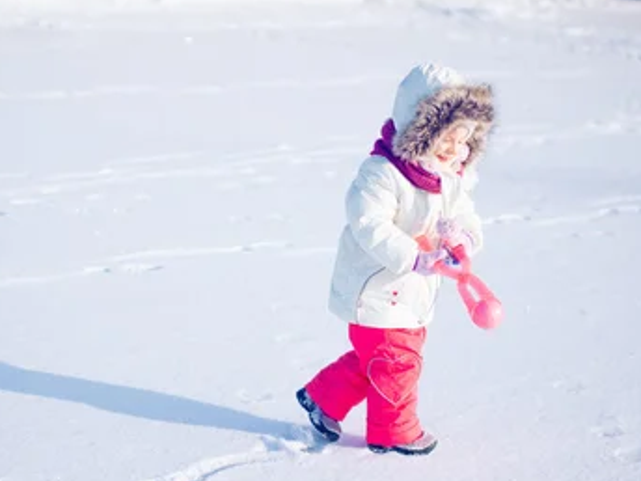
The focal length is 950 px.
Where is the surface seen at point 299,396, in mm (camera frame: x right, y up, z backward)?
(-63, -450, -2721)

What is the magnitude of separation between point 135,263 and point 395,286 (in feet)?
5.72

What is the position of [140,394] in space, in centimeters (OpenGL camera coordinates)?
(-55, -47, -288)

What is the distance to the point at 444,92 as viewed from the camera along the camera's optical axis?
2.42 meters

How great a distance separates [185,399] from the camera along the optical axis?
2.86 metres

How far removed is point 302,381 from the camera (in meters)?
3.04

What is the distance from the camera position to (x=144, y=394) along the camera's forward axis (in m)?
2.88

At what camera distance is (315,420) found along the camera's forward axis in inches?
105

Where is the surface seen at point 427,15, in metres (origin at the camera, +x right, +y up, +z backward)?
(1.37, 2.88, -12.34)

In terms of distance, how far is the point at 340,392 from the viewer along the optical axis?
8.62ft

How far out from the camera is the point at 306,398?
2.70 metres

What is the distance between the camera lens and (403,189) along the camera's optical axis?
8.18 feet

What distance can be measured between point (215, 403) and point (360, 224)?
0.81 m

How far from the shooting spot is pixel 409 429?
102 inches
